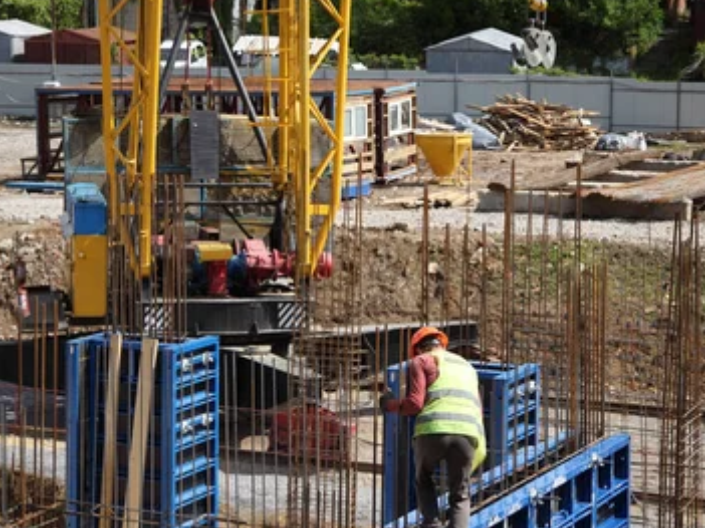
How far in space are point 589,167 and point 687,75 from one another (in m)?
8.83

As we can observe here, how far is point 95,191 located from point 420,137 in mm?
13732

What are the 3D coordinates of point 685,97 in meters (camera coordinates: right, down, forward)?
(6.89, -3.45, 37.28)

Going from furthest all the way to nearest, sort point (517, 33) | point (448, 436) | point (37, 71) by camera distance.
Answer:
point (517, 33), point (37, 71), point (448, 436)

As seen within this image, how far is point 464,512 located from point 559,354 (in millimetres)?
3559

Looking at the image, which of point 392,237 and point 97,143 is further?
point 392,237

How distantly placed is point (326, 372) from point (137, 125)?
9.75ft

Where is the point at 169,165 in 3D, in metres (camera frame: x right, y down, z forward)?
(-1.75, -0.94, 17.38)

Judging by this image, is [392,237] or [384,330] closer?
[384,330]

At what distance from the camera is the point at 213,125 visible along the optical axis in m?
16.9

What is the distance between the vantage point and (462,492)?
9698mm

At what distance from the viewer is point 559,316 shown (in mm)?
14196

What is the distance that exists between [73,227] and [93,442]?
5371 mm

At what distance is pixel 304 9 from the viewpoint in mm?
16207

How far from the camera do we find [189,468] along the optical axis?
11.5 metres

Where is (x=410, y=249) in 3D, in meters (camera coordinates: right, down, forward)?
(0.77, -0.19, 24.06)

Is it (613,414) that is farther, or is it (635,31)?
(635,31)

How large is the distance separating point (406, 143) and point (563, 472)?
67.4 ft

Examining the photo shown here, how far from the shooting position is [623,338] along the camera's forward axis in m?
19.8

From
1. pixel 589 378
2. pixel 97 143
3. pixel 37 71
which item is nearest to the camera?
pixel 589 378

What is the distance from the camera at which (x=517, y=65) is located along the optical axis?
42.9 metres

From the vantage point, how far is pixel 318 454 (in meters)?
11.0

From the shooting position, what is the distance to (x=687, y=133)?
3655 centimetres
